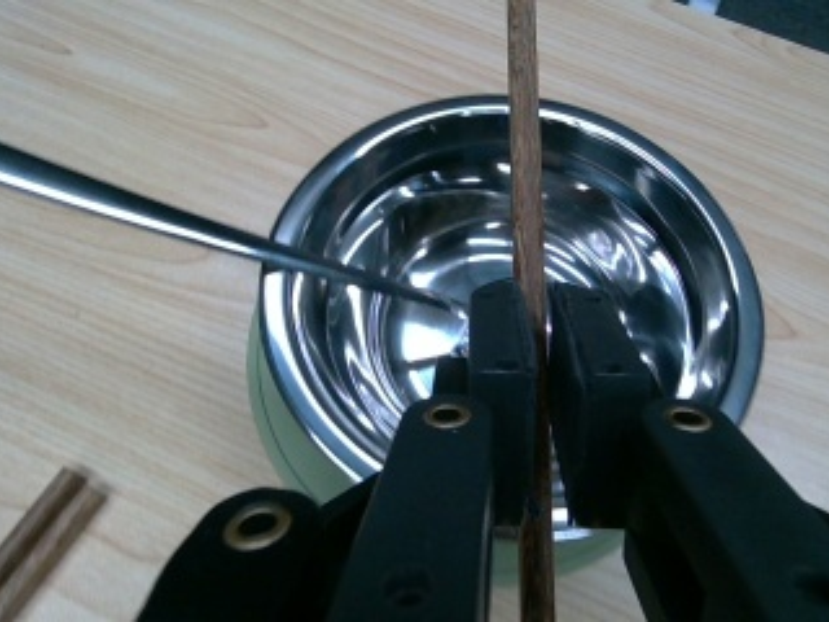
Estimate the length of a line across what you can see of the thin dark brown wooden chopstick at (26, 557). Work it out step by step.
Real size ≈ 1.5 cm
Endpoints: (3, 539), (46, 573)
Size in pixels = √((46 − 3)² + (573 − 539)²) = 55 px
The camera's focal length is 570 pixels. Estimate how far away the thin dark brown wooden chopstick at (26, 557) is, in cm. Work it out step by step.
Depth = focal length × real size ÷ size in pixels = 570 × 1.5 ÷ 55 = 15.5 cm
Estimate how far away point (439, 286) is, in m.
0.19
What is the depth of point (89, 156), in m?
0.22
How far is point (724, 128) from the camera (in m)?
0.26
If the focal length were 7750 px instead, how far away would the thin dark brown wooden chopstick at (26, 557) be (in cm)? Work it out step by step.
Depth = focal length × real size ÷ size in pixels = 7750 × 1.5 ÷ 55 = 211.4 cm
